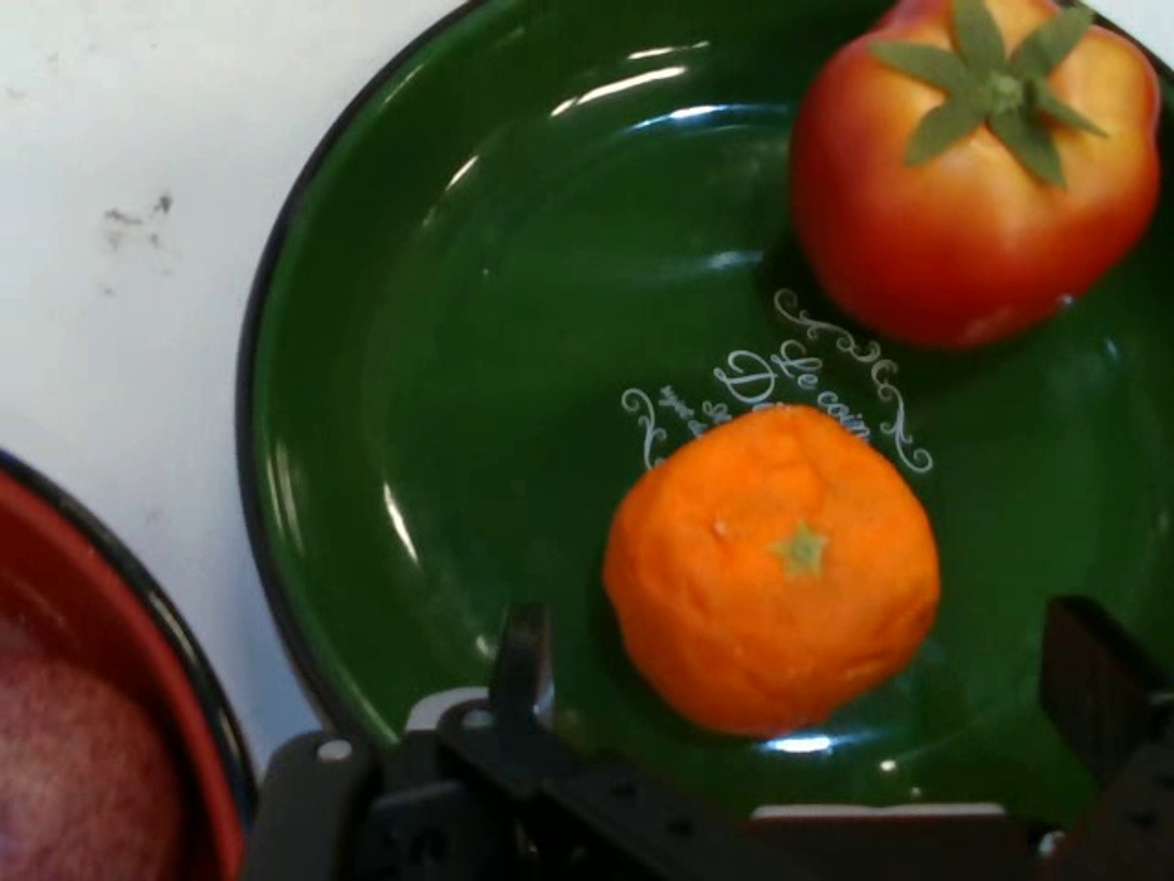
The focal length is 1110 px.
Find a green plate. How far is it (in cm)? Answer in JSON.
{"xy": [459, 366], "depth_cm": 25.8}
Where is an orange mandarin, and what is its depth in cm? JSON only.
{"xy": [771, 558], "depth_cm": 19.4}
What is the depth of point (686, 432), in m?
0.253
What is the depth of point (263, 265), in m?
0.238
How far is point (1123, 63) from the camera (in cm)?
21.6
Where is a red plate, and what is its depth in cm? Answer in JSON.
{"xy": [90, 608], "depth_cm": 21.7}
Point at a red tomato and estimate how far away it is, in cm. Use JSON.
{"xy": [971, 177], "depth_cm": 20.8}
